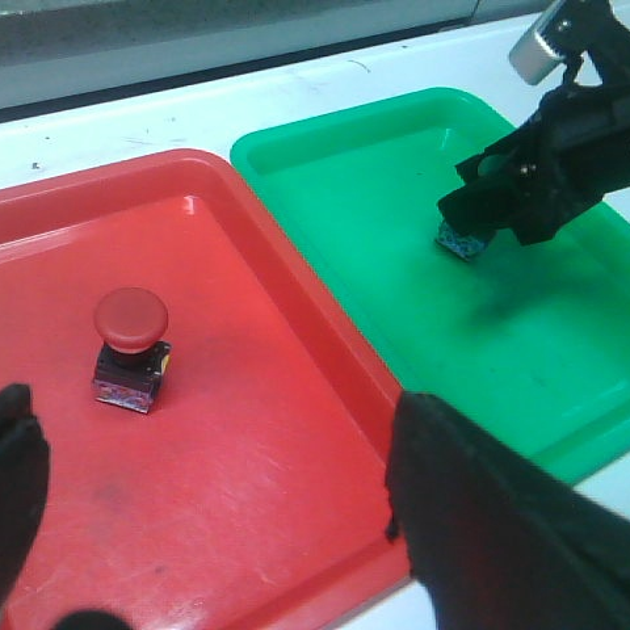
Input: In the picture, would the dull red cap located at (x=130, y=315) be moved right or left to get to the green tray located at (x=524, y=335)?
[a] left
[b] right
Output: [b]
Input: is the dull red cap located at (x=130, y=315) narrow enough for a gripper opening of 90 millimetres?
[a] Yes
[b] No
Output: [a]
